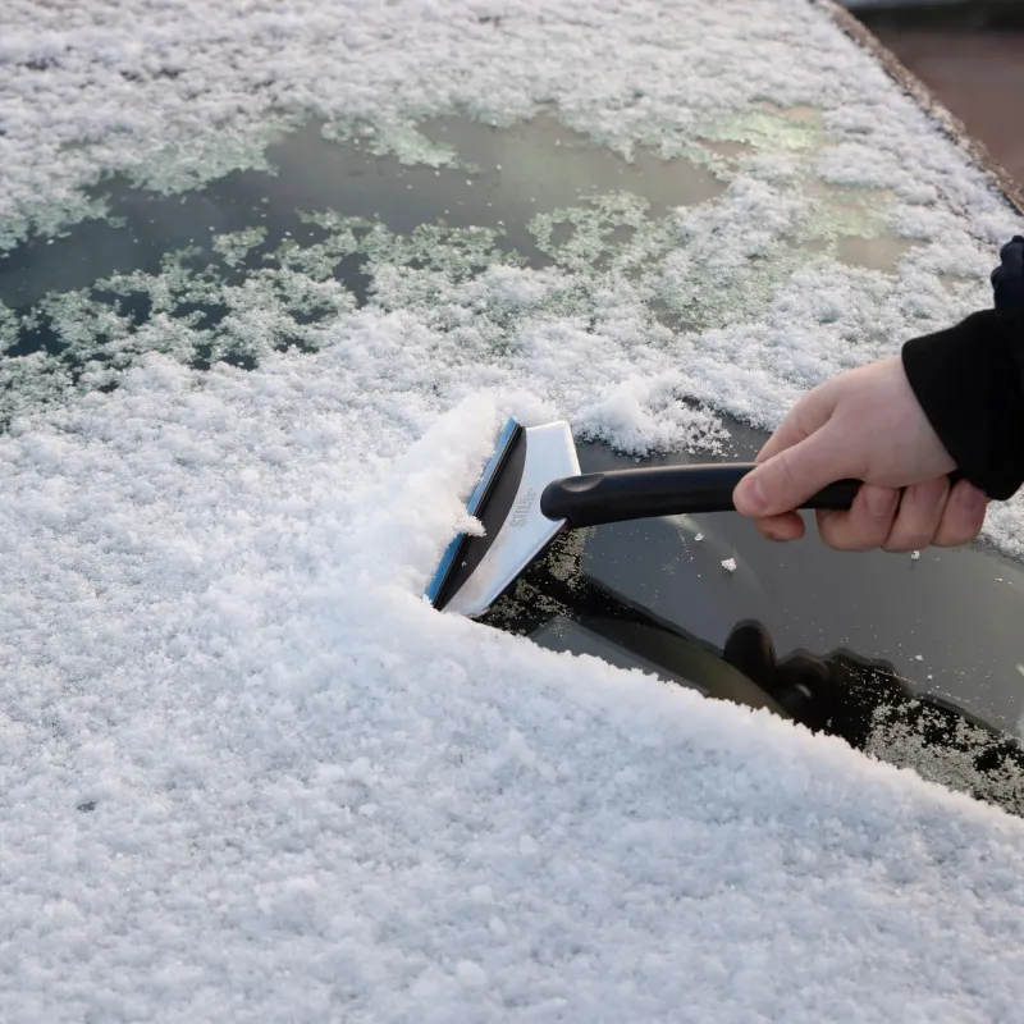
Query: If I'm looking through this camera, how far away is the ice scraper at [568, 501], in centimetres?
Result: 67.1
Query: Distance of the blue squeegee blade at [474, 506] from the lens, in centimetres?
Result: 70.3
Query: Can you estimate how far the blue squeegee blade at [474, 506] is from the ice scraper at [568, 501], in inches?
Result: 2.1
